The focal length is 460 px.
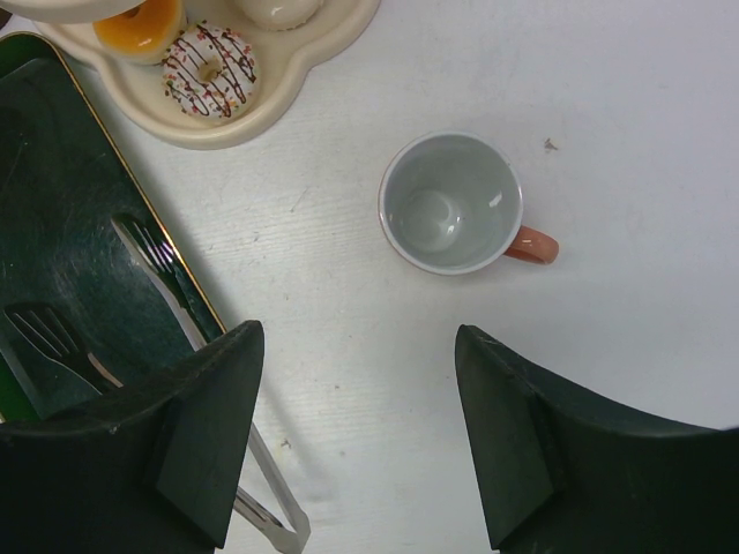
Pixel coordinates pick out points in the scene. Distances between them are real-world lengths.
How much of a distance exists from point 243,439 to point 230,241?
0.825ft

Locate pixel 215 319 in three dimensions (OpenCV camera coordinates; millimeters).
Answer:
(-113, 33, 339)

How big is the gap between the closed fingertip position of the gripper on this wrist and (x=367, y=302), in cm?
20.7

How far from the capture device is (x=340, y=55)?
0.355m

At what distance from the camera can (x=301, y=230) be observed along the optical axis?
357 mm

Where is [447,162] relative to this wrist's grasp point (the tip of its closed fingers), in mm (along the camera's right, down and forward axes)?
(53, -89, 132)

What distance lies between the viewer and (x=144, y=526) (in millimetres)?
72

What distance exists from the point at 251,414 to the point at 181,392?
0.175 ft

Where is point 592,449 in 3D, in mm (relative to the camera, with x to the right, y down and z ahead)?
(31, 24, 62)

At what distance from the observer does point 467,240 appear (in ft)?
1.080

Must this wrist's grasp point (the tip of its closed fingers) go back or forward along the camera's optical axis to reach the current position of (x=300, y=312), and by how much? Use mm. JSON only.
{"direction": "forward", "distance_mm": 208}

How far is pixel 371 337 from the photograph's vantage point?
1.170 ft

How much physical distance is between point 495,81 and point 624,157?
11.6cm

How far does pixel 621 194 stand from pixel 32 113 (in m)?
0.468

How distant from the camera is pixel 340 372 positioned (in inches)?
14.06

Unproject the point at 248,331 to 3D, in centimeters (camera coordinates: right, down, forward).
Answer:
(-3.5, 1.7, 13.3)

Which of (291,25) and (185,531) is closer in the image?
(185,531)

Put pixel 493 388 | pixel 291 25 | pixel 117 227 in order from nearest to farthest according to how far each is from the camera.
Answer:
pixel 493 388 → pixel 117 227 → pixel 291 25

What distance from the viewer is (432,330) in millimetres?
356

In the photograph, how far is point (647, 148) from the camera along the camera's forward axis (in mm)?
351

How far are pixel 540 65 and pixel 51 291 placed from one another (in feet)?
1.394

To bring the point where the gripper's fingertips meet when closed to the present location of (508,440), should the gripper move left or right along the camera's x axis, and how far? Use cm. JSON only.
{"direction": "right", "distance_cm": 3.3}

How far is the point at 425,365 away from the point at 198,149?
0.807ft

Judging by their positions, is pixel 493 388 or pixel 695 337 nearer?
pixel 493 388

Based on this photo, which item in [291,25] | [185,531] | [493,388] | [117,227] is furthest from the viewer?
[291,25]

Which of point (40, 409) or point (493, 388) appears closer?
point (493, 388)

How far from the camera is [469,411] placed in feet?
0.431
